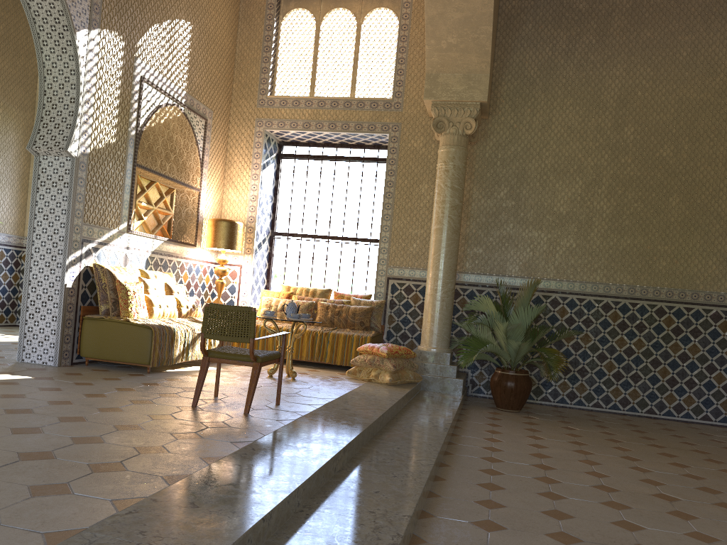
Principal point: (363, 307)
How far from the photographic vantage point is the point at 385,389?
398 inches

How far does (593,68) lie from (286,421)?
9835mm

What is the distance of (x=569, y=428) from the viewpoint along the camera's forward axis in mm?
10188

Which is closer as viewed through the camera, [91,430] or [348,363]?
[91,430]

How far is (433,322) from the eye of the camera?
480 inches

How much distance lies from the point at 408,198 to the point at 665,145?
5.09 metres

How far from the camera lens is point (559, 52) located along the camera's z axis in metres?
12.6

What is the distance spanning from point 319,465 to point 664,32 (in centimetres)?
1148

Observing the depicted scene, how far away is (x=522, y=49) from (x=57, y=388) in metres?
10.7

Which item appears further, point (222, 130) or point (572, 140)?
point (222, 130)

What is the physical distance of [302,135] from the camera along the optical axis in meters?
14.2

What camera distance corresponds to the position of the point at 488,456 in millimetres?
7696

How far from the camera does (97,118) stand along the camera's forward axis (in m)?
9.66

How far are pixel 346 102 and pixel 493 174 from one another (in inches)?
139

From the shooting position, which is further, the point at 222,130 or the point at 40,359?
the point at 222,130

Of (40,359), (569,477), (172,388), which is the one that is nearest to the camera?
(569,477)

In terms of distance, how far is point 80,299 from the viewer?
9.67 m

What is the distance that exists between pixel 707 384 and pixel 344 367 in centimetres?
701

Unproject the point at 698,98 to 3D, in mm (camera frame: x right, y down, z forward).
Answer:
(6431, -4010, 12077)

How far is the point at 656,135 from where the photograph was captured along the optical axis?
12232 mm

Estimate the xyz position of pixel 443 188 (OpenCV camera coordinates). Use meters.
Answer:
(1.55, -2.31, 12.18)

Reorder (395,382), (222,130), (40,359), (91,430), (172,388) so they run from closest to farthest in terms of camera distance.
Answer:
(91,430) < (172,388) < (40,359) < (395,382) < (222,130)

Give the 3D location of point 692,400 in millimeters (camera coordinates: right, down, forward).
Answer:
(6309, 1783, 12051)
